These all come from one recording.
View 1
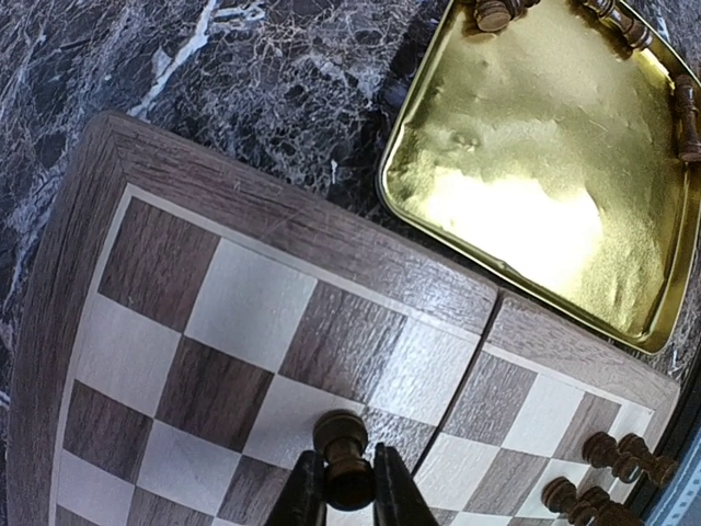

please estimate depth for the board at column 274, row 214 approximately 0.103 m
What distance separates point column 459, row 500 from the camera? approximately 0.118 m
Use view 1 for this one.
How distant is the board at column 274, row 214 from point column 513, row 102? approximately 0.113 m
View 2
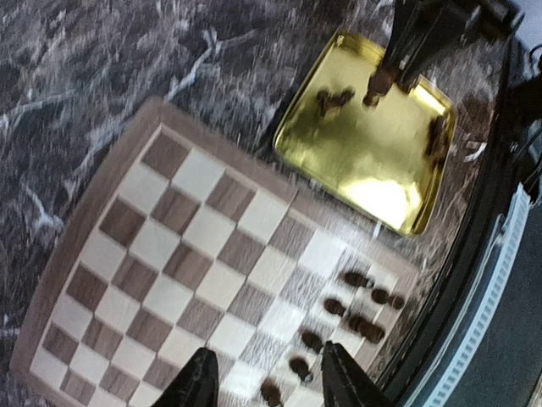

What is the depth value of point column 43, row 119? approximately 0.227 m
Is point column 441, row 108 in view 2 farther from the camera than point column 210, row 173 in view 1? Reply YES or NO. YES
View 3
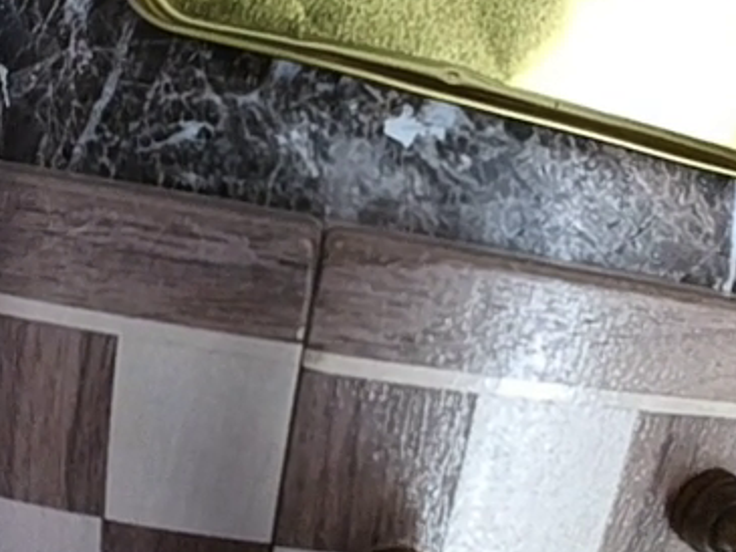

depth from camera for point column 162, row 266 approximately 0.097 m
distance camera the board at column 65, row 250 approximately 0.094 m
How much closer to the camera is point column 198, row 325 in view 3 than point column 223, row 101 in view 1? 0.029 m
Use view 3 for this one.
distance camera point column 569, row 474 approximately 0.111 m
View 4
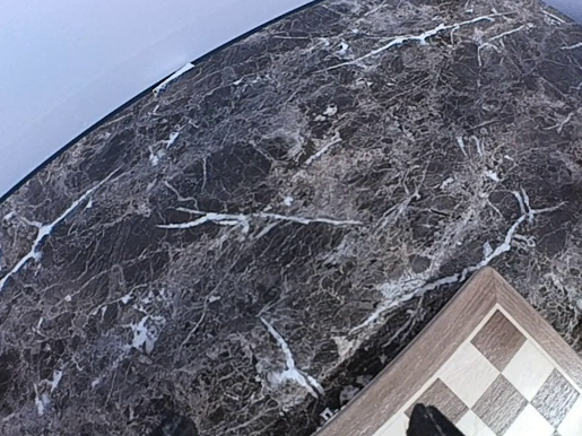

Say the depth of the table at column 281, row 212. approximately 0.316 m
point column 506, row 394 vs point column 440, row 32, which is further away point column 440, row 32
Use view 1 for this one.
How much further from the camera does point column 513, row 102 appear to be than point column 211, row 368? approximately 0.036 m
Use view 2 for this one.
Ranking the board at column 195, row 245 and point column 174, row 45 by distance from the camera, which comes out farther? point column 174, row 45
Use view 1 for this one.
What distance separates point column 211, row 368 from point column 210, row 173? approximately 0.056 m
